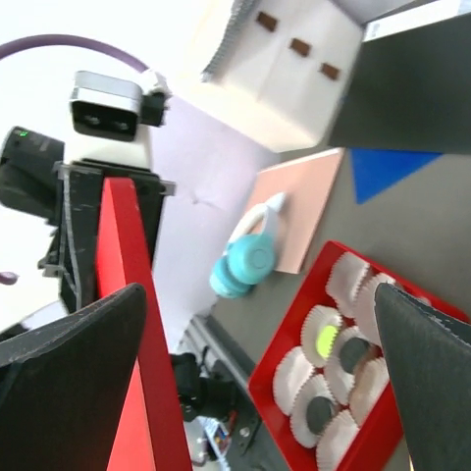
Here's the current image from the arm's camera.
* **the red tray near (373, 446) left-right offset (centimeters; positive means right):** +10.8
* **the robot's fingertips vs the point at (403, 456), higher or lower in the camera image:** higher
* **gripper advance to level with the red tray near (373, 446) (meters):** 0.006
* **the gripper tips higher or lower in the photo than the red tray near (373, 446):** higher
